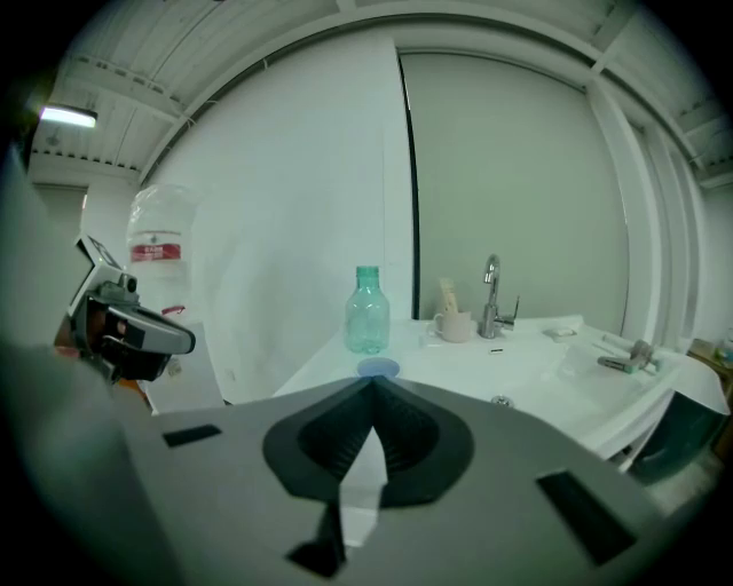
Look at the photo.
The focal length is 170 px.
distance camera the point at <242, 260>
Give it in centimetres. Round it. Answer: The point at <242, 260> sits about 73 centimetres away.
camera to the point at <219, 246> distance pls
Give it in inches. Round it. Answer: Roughly 30 inches from the viewpoint.
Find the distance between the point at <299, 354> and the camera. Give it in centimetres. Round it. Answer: The depth is 71 centimetres.
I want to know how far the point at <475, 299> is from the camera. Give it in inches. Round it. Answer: Somewhere near 26 inches.
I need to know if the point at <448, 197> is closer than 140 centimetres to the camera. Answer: Yep.
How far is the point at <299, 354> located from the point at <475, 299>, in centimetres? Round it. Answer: Best guess: 80 centimetres.
